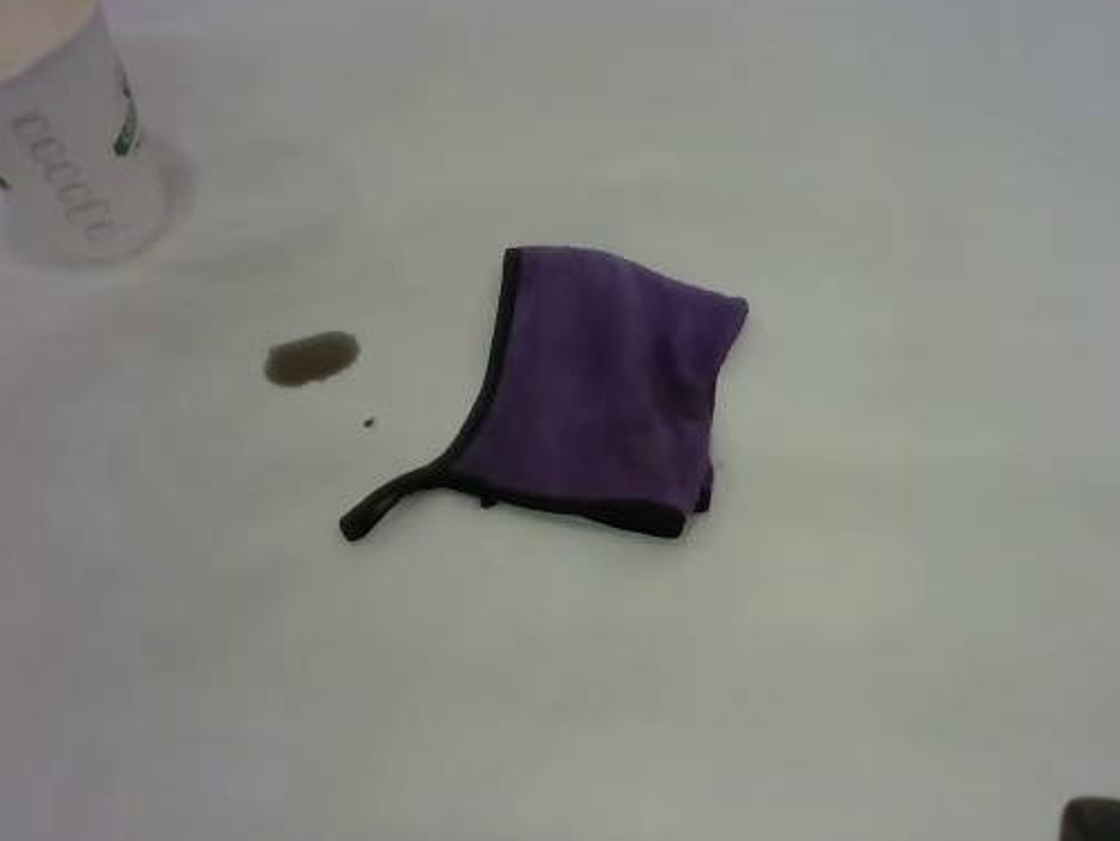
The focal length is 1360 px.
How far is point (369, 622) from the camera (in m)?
0.53
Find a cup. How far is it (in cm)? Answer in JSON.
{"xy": [79, 180], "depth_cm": 57.8}
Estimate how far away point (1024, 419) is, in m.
0.56
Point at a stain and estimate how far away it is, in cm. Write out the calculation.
Location: (298, 363)
Edge pixels: (264, 372), (359, 346)
Span in the image = √((359 − 264)² + (372 − 346)²) = 98 px
Physical span ≈ 4.2 cm
Depth = focal length × physical span ÷ span in the image = 1360 × 4.2 ÷ 98 = 58.3 cm
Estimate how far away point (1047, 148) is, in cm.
63.7
